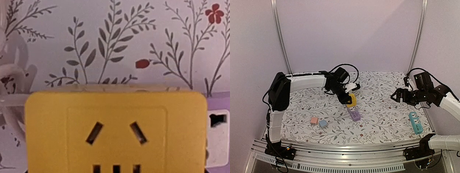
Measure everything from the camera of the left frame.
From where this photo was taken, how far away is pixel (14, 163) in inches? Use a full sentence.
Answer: Seen from the camera, pixel (14, 163) lies at a depth of 6.9 in.
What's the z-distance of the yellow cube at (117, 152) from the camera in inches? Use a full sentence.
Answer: The camera depth at the yellow cube at (117, 152) is 3.0 in.
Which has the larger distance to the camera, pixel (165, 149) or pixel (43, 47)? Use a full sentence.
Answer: Out of pixel (165, 149) and pixel (43, 47), the one further from the camera is pixel (43, 47).
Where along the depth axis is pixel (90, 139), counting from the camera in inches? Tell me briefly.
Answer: From the lens, pixel (90, 139) is about 3.0 in away.
